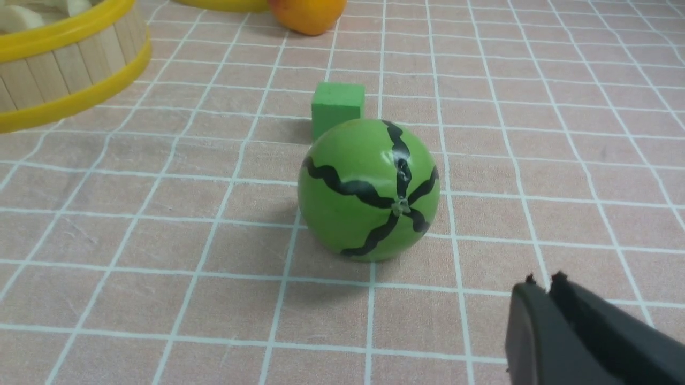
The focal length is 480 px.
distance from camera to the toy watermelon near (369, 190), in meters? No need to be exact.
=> 0.23
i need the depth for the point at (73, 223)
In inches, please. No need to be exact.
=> 12
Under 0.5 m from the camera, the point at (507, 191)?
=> Yes
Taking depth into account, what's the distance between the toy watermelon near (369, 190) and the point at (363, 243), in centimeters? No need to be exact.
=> 3
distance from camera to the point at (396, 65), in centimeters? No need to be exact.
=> 46
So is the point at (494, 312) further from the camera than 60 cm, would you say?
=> No
